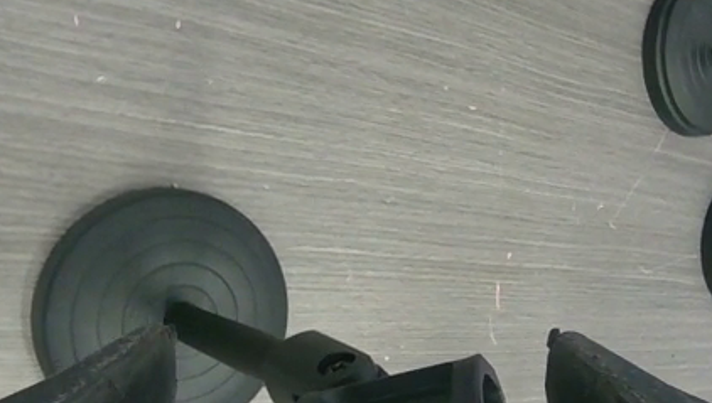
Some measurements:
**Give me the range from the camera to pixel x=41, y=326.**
0.290 metres

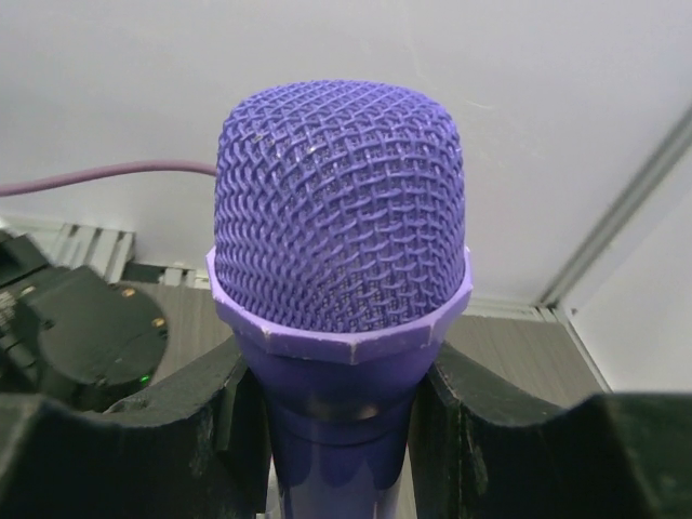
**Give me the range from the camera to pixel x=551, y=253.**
0.790 metres

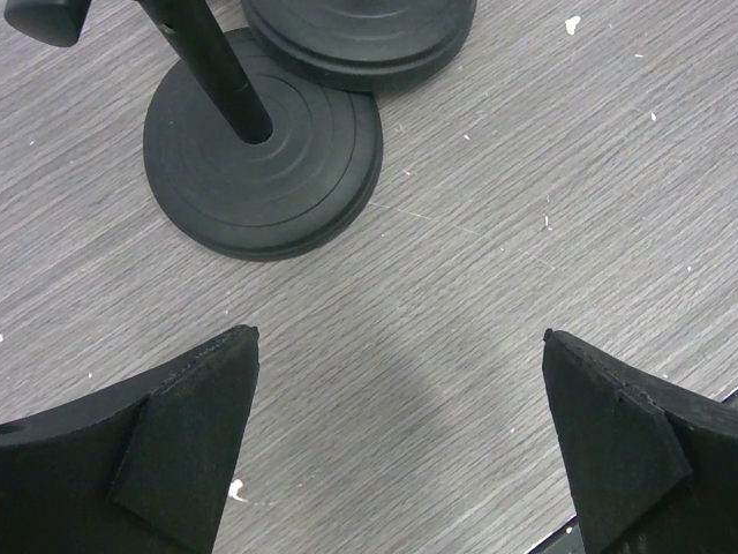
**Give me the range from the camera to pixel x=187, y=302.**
0.239 metres

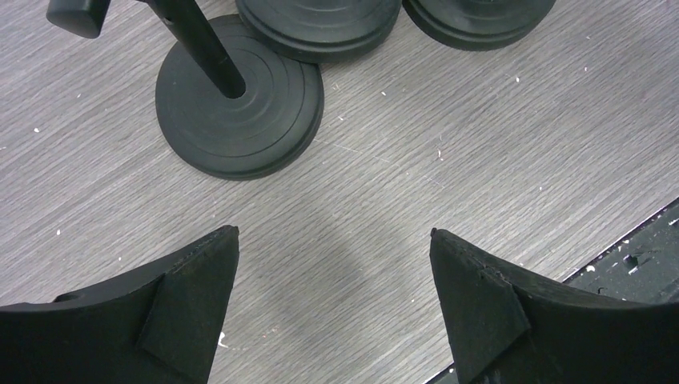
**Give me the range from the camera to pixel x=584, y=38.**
0.244 metres

